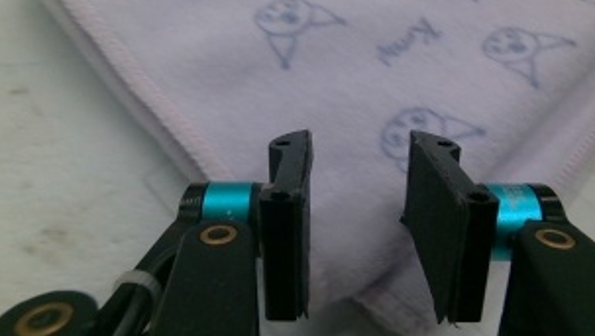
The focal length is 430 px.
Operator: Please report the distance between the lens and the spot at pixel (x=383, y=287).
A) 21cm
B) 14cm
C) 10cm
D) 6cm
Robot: C) 10cm
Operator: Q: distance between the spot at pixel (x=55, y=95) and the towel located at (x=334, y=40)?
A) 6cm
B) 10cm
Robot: B) 10cm
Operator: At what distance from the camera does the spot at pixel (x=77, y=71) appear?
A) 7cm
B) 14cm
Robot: B) 14cm
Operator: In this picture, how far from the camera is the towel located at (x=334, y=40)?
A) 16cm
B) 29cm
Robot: A) 16cm
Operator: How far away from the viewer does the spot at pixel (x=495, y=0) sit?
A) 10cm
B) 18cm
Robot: B) 18cm
